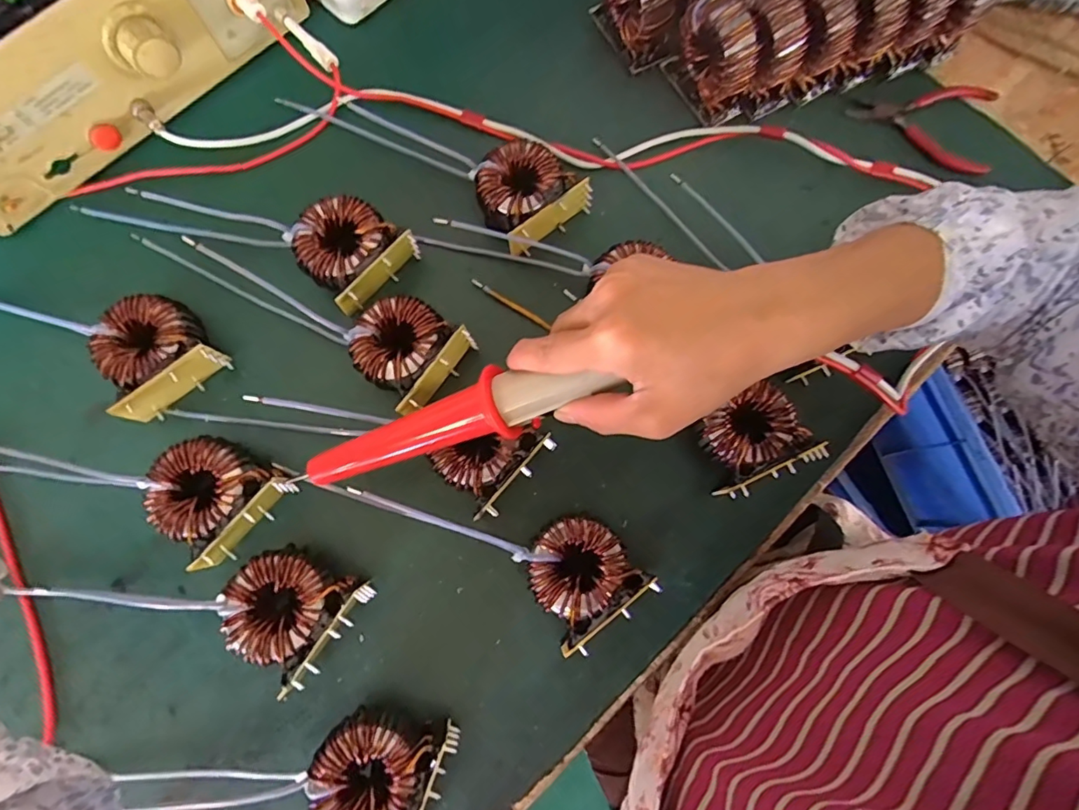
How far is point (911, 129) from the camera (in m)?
0.425
